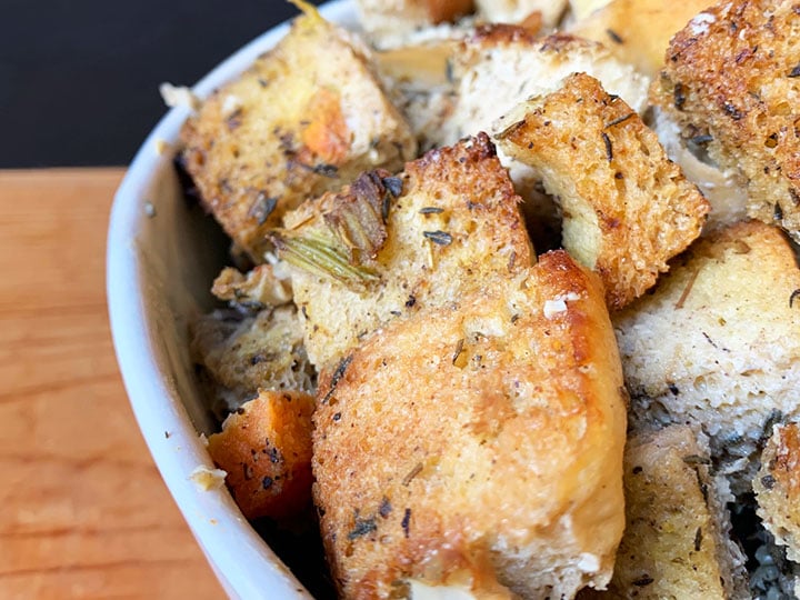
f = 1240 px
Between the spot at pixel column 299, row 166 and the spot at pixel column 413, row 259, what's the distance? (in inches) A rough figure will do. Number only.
1
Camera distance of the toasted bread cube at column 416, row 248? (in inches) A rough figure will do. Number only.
6
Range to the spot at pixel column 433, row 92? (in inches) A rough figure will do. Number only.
7
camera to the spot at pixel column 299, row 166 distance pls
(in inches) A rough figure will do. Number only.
7
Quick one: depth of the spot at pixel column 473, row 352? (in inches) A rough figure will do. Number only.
5
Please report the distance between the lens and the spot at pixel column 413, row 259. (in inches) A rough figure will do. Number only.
6
